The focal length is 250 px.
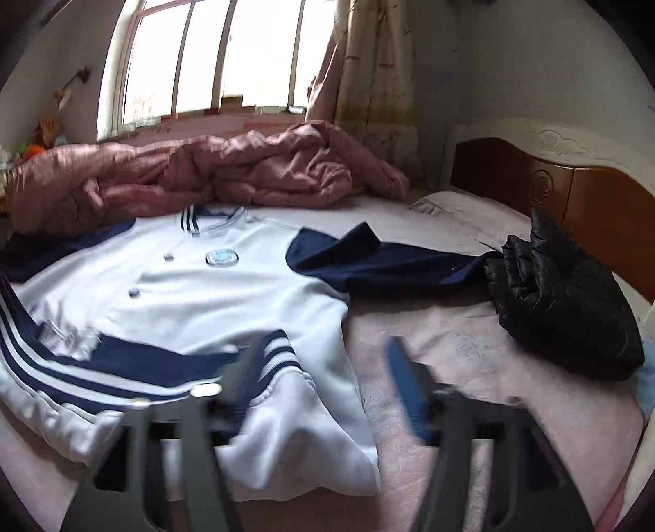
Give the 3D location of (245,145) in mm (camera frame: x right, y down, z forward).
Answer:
(-254, -409, 685)

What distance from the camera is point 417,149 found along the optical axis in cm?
109.0

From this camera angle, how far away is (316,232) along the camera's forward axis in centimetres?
51.9

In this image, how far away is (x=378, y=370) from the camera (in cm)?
21.6

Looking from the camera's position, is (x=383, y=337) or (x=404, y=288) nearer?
(x=383, y=337)

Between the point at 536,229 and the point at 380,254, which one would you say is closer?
the point at 536,229

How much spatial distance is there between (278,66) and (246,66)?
19.5 cm

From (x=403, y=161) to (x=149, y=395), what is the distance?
1300 mm

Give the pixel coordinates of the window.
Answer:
(204, 57)

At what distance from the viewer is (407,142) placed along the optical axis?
3.501ft

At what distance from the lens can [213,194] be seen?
27.89 inches

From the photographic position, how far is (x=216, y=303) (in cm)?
28.4

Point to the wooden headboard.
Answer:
[552, 180]

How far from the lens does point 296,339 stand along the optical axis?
0.229m

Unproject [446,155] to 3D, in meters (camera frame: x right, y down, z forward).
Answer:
(0.745, -0.746, 1.299)

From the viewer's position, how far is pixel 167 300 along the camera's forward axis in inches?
10.67

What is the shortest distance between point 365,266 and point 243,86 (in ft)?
4.666

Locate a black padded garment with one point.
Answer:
(564, 303)

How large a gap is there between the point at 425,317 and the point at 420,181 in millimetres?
1137
